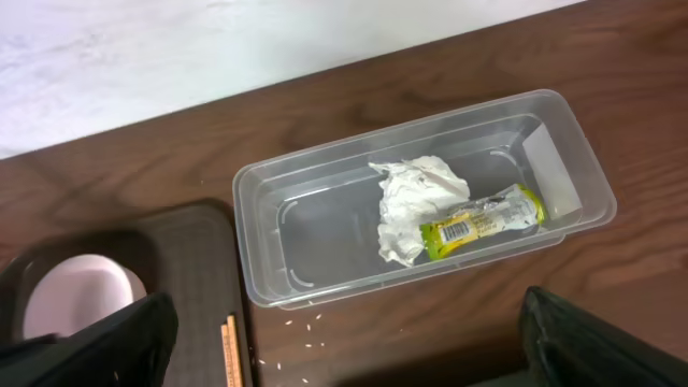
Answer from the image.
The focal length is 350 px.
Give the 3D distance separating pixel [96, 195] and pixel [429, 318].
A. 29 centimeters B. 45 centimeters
B

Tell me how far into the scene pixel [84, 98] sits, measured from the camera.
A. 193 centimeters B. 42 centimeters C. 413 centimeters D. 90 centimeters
B

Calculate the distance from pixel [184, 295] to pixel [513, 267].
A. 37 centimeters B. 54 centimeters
A

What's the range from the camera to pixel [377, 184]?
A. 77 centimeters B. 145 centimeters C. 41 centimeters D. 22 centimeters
C

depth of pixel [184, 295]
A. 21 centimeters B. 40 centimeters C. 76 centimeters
B

